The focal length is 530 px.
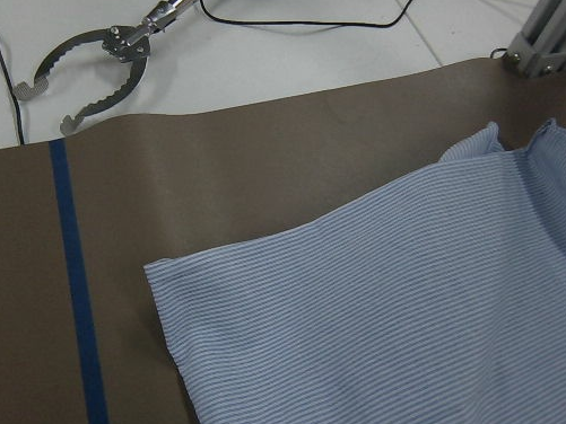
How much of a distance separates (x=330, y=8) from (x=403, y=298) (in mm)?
445

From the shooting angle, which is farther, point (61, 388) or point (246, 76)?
point (246, 76)

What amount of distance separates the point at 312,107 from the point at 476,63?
16.8 centimetres

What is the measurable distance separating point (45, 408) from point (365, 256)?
0.208 m

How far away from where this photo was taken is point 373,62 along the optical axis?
2.028ft

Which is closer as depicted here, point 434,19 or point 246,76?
point 246,76

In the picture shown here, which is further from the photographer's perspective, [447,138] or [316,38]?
[316,38]

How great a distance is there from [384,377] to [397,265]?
7.6cm

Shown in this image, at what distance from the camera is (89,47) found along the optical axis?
1.788 feet

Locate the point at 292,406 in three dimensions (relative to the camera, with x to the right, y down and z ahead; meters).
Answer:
(0.005, 0.107, 0.286)

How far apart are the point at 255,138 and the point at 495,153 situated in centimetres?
18.9

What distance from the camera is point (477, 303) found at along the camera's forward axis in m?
0.346

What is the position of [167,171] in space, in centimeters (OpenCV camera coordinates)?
(-7.9, -2.8, 35.9)

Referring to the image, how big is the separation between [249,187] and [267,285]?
77 millimetres

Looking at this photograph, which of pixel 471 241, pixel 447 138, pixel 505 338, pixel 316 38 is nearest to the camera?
pixel 505 338

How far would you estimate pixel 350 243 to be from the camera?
1.155 ft

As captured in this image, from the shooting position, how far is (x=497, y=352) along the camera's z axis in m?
0.331

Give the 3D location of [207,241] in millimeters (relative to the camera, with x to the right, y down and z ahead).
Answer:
(-49, 19, 335)

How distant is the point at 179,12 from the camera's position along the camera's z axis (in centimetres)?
55.3

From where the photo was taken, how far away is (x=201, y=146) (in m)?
0.376

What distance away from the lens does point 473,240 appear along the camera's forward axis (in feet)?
1.225

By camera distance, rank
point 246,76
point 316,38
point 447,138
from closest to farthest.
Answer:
point 447,138, point 246,76, point 316,38

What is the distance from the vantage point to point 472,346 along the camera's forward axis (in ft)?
1.079
